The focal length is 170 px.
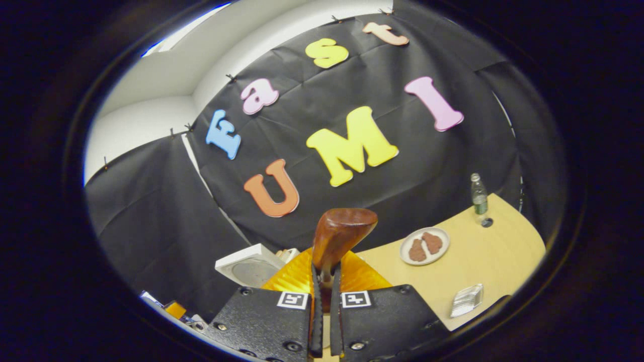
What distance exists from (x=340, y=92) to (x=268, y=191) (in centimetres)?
67.1

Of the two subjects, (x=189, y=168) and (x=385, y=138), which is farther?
(x=189, y=168)

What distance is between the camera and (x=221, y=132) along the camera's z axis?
773 mm

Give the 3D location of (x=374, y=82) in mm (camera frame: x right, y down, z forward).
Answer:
(239, -537, 589)

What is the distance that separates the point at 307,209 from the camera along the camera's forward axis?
2.622 feet

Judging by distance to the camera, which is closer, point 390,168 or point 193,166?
point 390,168

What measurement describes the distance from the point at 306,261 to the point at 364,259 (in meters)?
0.636

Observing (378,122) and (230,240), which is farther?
(230,240)

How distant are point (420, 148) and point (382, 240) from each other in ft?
1.697

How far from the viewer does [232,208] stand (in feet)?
2.833

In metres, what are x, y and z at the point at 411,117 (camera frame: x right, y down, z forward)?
(0.384, -0.329, 0.573)

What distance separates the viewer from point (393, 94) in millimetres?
577

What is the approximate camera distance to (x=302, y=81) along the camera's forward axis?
0.669 m

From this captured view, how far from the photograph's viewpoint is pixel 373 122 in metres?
0.638

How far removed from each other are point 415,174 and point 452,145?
246 millimetres

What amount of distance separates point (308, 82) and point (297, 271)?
86.2cm

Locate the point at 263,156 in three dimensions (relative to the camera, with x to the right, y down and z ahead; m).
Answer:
(-0.308, -0.163, 0.792)

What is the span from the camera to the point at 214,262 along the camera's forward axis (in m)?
0.762

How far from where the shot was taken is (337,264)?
102 mm

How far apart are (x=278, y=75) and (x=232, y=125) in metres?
0.416

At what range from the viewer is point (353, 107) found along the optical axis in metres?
0.650
